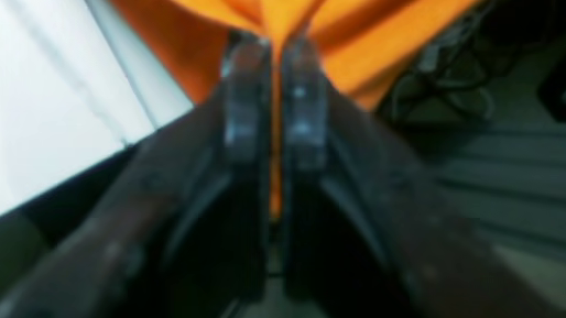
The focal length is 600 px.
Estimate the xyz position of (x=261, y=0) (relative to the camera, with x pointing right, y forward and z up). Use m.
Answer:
(-0.005, 0.130, 0.035)

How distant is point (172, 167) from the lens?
3.41 inches

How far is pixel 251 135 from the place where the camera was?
0.302 ft

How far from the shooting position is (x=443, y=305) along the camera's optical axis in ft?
0.21

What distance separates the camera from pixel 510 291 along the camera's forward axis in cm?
6.4

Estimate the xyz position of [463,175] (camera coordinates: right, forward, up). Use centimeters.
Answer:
(11.2, 37.4, -1.0)

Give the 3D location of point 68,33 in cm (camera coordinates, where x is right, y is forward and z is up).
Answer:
(-5.8, 16.1, 3.4)

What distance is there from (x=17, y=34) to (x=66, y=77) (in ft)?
0.06

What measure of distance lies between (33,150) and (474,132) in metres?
0.31

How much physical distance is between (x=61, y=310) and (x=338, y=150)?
0.144 ft

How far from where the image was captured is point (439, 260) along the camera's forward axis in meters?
0.07

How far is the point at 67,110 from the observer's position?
0.16 meters

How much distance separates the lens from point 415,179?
8.2 centimetres

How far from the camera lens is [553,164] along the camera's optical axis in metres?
0.32

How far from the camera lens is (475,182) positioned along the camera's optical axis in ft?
1.20
